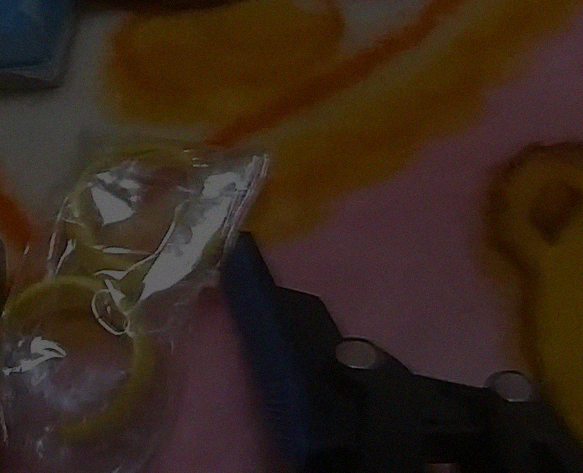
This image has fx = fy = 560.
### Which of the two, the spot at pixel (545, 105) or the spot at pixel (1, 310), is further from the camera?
the spot at pixel (545, 105)

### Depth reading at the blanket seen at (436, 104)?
about 0.149 m

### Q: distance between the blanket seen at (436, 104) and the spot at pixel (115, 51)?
about 0.096 m

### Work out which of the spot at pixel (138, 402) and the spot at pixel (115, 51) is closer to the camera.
the spot at pixel (138, 402)

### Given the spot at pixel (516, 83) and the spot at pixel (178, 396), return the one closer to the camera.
the spot at pixel (178, 396)

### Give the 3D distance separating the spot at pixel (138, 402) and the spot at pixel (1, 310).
about 0.036 m

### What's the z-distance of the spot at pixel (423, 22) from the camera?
about 0.161 m

